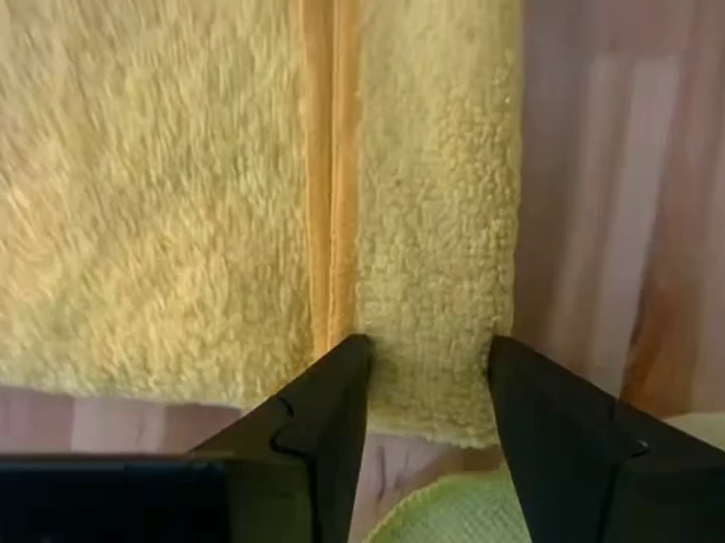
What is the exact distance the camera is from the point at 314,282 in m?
0.111

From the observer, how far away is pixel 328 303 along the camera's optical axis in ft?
0.362

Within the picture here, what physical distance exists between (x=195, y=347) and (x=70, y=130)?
0.192 ft

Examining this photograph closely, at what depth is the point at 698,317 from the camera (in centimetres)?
10.1

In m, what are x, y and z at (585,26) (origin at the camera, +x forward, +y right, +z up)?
(0.100, 0.047, 0.052)

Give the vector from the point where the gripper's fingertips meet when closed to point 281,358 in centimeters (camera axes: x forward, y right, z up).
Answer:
(0.3, -3.5, 0.0)

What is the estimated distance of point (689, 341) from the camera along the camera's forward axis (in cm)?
10.2

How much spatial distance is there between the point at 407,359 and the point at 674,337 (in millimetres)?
59

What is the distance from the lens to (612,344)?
0.104 m

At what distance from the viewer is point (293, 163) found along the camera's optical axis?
11.0cm

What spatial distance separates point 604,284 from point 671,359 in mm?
22

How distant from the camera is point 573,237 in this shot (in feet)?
0.341

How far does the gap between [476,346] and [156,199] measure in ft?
0.262

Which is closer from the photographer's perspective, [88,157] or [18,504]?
[18,504]

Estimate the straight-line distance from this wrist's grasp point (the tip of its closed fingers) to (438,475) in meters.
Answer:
0.028

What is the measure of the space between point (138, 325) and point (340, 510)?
0.069 meters

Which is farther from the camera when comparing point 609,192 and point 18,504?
point 609,192

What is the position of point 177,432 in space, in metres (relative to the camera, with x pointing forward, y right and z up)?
(0.121, -0.045, -0.039)

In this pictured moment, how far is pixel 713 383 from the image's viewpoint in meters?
0.102

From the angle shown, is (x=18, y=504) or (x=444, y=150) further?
(x=444, y=150)

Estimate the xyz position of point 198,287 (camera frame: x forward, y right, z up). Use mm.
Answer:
(115, -37, -4)

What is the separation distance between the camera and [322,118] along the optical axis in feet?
0.354

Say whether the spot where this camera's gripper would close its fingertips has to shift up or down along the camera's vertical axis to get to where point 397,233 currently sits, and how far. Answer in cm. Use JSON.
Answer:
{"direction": "up", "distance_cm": 2.8}

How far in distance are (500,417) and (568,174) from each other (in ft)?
0.175

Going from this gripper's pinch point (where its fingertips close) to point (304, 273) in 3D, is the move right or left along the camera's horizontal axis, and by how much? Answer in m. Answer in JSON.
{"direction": "left", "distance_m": 0.030}
